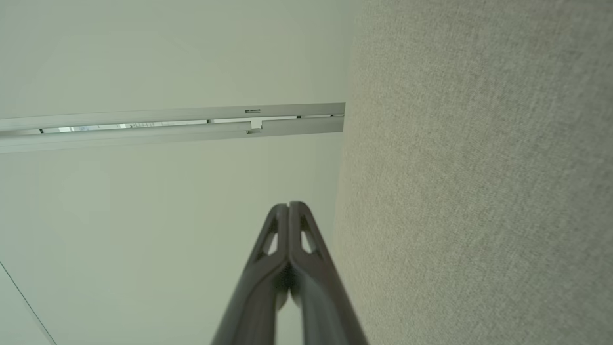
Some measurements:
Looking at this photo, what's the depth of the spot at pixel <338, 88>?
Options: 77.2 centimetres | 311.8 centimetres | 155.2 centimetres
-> 77.2 centimetres
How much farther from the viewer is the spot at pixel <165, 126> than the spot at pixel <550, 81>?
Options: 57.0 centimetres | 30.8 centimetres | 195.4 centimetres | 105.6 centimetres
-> 57.0 centimetres
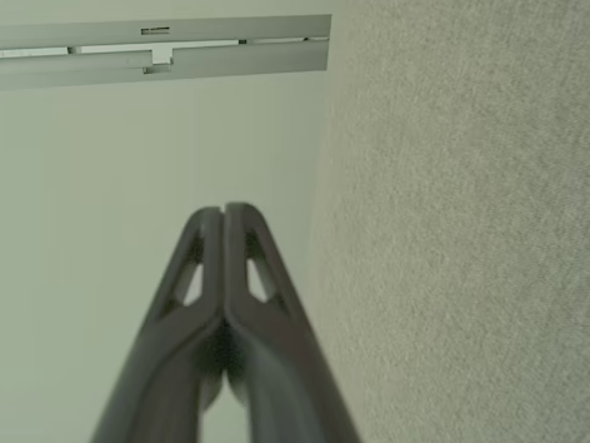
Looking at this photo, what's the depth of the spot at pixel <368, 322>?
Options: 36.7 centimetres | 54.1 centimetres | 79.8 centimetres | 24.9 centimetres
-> 36.7 centimetres
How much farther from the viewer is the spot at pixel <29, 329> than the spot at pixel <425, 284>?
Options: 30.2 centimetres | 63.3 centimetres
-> 63.3 centimetres
